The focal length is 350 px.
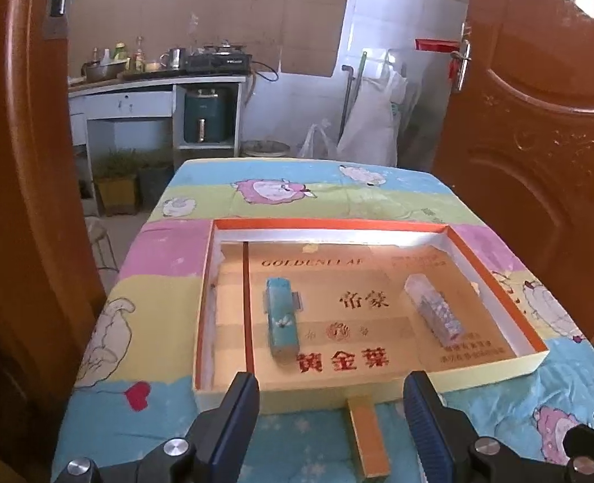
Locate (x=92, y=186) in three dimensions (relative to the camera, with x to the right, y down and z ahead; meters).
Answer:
(-1.153, -0.341, 1.689)

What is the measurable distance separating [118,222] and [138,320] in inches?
66.62

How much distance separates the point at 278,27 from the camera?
5.972 feet

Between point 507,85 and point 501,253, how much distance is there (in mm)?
604

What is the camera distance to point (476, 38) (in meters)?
0.859

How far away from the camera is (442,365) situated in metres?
0.264

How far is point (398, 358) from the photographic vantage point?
27.0 cm

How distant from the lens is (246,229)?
0.396 metres

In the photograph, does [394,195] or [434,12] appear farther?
[434,12]

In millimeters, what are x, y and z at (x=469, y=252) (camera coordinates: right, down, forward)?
(206, 9, 379)

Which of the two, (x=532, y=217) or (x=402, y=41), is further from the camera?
(x=402, y=41)

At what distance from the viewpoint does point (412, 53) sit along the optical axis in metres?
1.892

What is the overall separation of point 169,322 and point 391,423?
20.3cm

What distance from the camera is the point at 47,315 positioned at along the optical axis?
210 mm

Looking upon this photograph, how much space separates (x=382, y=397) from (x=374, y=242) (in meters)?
0.231

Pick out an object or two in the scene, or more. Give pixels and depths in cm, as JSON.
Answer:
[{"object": "pastel cartoon cloth", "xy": [156, 262], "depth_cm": 36.0}, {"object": "kitchen counter", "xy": [156, 87], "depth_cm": 148.3}, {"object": "patterned lighter", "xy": [434, 311], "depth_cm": 29.4}, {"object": "teal lighter", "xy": [281, 320], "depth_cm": 28.0}, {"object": "orange-rimmed cardboard tray", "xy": [482, 377], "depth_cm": 23.6}, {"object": "gold lighter", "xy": [367, 439], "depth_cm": 19.0}]

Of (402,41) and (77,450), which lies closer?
(77,450)

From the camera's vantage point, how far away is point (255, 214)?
47.7 centimetres
